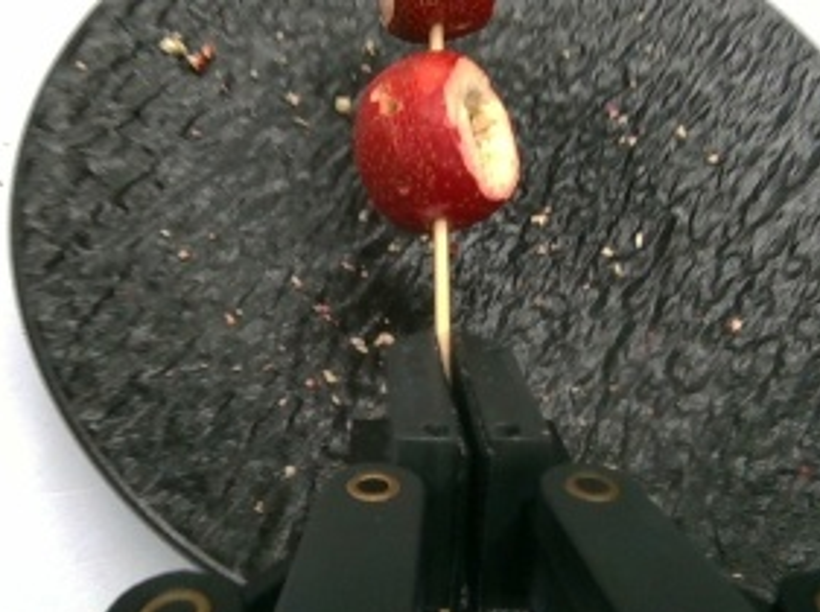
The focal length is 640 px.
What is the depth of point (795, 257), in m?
0.154
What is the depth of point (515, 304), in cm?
14.8
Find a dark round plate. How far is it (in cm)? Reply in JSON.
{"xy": [695, 278], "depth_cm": 15.3}
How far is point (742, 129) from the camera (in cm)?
16.9
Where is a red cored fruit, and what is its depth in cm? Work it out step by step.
Position in the image: (433, 129)
Opposite edges: (405, 60), (461, 226)
Span in the image = sqrt((461 - 405)**2 + (226 - 60)**2) = 175 px
Physical span ~ 2.7 cm
Depth = focal length * physical span / span in the image = 640 * 2.7 / 175 = 9.9 cm
